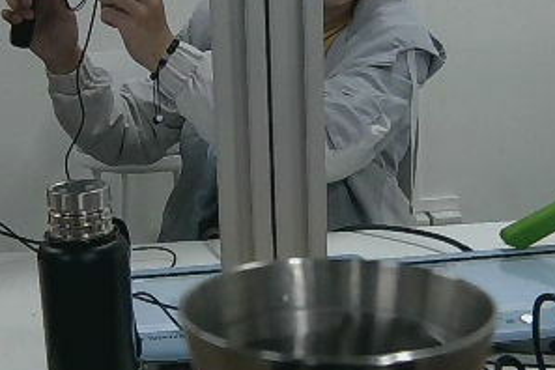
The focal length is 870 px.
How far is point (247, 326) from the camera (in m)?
0.207
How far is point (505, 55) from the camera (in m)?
2.515
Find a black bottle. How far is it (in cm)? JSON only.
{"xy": [86, 247], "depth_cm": 66.0}
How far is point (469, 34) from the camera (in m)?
2.492
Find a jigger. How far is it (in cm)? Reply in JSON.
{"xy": [335, 365], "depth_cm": 14.3}
